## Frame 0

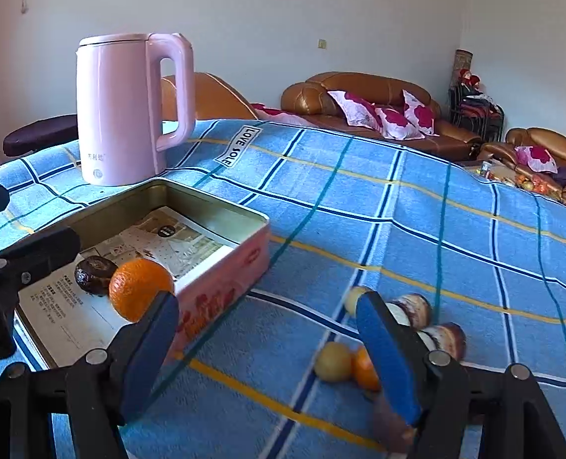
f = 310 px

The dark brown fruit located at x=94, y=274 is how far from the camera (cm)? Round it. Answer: 21 centimetres
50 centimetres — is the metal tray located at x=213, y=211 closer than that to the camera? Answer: yes
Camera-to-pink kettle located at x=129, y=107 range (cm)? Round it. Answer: 35 centimetres
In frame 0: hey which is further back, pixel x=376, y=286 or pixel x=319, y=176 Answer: pixel x=319, y=176
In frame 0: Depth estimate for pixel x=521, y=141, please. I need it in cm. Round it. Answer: 267 centimetres
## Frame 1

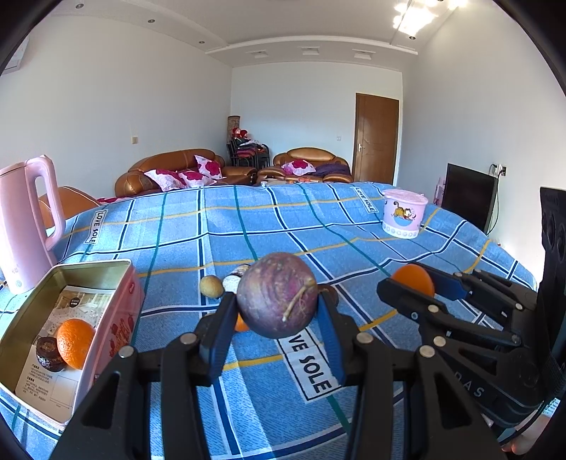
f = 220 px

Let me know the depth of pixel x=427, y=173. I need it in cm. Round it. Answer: 263 centimetres
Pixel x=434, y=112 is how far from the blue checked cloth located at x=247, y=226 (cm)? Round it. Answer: 346 centimetres
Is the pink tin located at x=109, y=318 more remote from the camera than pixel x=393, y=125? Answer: no
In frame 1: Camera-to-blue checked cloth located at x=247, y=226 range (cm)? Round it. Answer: 38 centimetres
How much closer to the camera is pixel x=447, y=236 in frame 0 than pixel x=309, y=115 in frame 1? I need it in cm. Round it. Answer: 341 centimetres
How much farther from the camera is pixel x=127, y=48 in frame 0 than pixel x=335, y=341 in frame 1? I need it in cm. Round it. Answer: 23 centimetres
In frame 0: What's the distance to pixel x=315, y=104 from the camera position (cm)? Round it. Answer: 227 centimetres
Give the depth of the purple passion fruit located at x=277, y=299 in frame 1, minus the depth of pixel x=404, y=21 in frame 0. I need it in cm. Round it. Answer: -260 centimetres
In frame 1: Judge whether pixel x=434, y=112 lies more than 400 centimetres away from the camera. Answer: no
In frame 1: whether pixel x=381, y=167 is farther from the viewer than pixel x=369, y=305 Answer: yes
